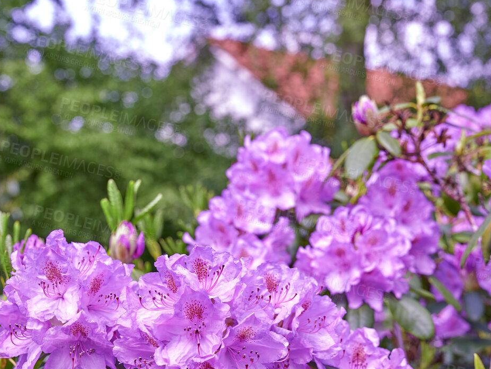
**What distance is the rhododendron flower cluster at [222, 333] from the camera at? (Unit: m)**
about 0.594 m

